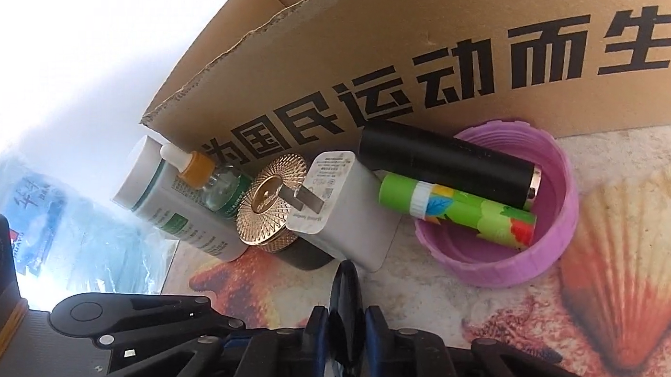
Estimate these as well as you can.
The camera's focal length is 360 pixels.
- For a time-of-flight sensor at the lens, would the plastic-wrapped blue pack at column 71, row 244 or the shallow purple lid return its echo earlier? Pick the plastic-wrapped blue pack or the shallow purple lid.
A) the plastic-wrapped blue pack B) the shallow purple lid
- B
- Pick false or true: the plastic-wrapped blue pack is to the right of the shallow purple lid.
A) true B) false
- B
- In which direction, leftward or rightward from the camera, would a sideways sweep of the shallow purple lid bring it into contact with the plastic-wrapped blue pack?
A) rightward B) leftward
- B
- If the camera may only move in a straight line, which of the plastic-wrapped blue pack or the shallow purple lid is the longer trip to bump?
A) the shallow purple lid B) the plastic-wrapped blue pack
- B
